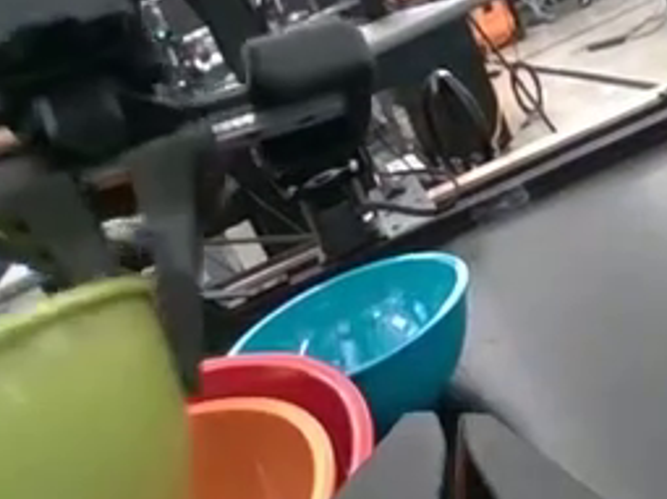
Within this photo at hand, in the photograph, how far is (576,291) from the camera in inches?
19.22

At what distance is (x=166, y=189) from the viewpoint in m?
0.269

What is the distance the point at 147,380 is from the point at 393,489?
154 mm

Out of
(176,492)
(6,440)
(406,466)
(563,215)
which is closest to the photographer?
(406,466)

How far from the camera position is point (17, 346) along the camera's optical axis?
0.193 m

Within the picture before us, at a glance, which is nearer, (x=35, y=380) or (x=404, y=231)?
(x=35, y=380)

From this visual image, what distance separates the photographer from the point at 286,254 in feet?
2.430

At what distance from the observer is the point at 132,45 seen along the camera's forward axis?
270 mm

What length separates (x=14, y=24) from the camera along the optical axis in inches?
9.70

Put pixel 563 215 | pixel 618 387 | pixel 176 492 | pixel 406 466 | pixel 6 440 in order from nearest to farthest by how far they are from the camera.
1. pixel 406 466
2. pixel 6 440
3. pixel 176 492
4. pixel 618 387
5. pixel 563 215

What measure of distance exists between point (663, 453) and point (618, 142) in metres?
0.396

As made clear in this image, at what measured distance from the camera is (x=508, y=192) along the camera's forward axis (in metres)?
0.659

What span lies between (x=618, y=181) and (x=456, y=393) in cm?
28.4

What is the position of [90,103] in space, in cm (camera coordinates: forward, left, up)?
(26.4, 7.4, 4.4)

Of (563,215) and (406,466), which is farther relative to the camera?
(563,215)

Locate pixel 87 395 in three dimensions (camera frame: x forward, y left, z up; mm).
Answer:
(201, 58, -35)

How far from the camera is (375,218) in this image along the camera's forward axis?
0.735m

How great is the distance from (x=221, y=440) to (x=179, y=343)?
63 mm

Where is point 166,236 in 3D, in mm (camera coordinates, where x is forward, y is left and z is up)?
(264, 52, 4)

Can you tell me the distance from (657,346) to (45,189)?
0.287 m

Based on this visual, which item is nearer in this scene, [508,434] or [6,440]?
[508,434]

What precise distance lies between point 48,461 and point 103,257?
0.287ft

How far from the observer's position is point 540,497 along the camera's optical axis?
76mm
